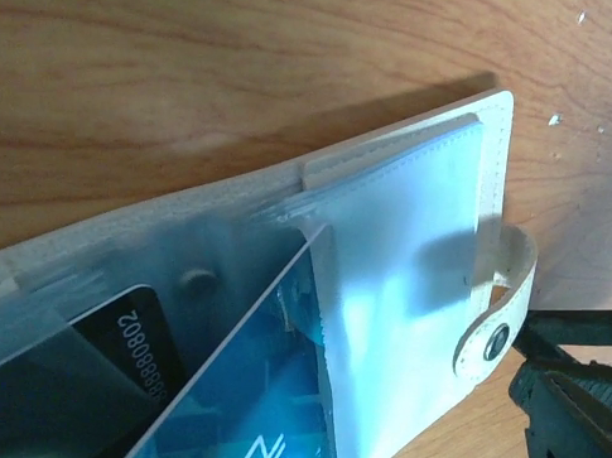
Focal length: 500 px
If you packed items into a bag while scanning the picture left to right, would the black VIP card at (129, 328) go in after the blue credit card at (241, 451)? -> no
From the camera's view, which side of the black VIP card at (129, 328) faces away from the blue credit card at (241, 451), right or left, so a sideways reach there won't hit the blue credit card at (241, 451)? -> left
